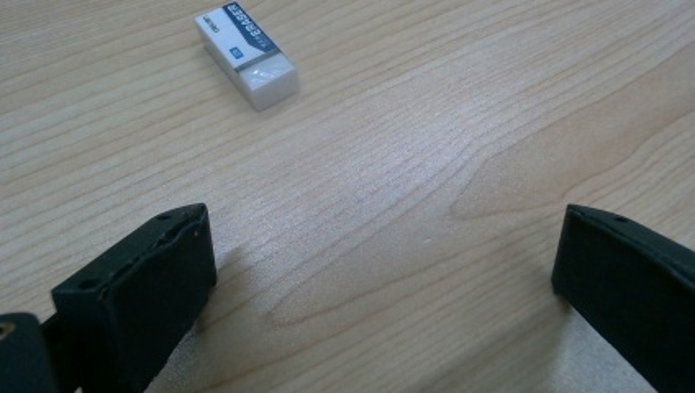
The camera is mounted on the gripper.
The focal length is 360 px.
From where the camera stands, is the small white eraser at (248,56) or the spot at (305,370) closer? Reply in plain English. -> In the comparison between the small white eraser at (248,56) and the spot at (305,370), the closer to the camera is the spot at (305,370).
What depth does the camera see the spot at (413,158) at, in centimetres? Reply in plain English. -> Measured from the camera, the spot at (413,158) is 11.6 centimetres away.
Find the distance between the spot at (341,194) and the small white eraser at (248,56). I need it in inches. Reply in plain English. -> The direct distance between the spot at (341,194) and the small white eraser at (248,56) works out to 2.2 inches.
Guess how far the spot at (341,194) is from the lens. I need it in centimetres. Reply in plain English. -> The range from the camera to the spot at (341,194) is 11.0 centimetres.
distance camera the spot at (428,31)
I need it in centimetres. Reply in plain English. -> The depth of the spot at (428,31) is 14.2 centimetres.
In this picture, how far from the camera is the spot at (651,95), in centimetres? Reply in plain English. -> From the viewpoint of this photo, the spot at (651,95) is 12.8 centimetres away.
